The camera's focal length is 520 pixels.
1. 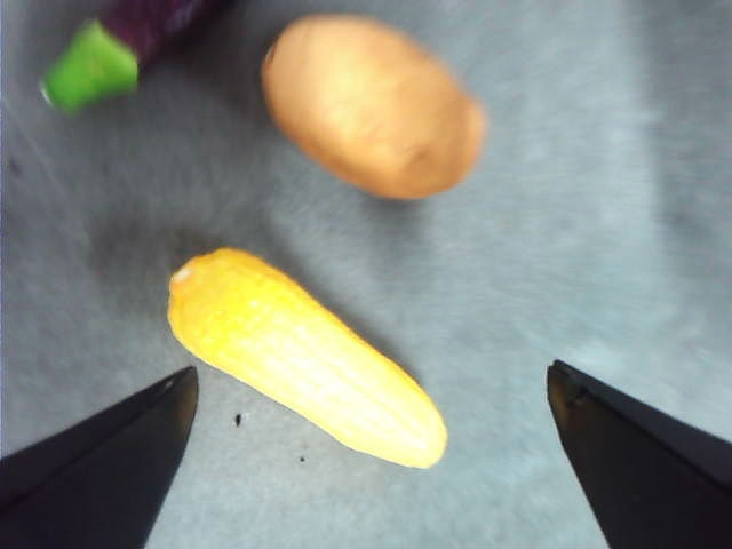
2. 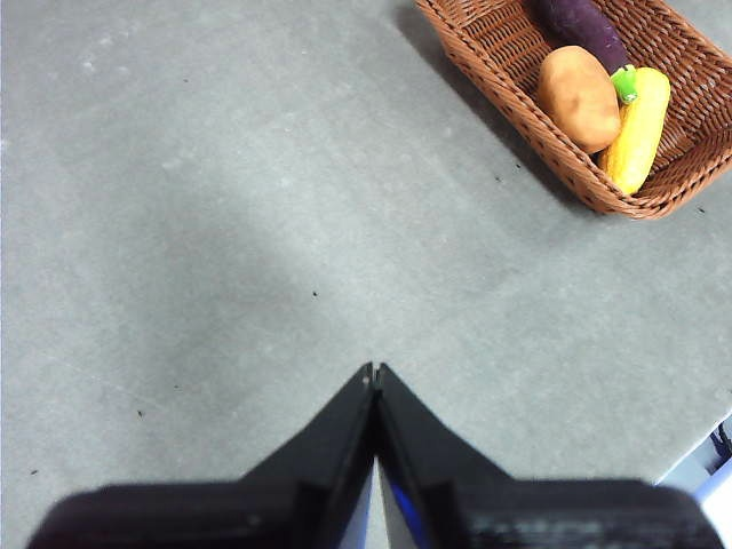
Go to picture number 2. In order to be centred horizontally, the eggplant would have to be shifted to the left.
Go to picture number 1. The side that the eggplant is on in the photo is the left.
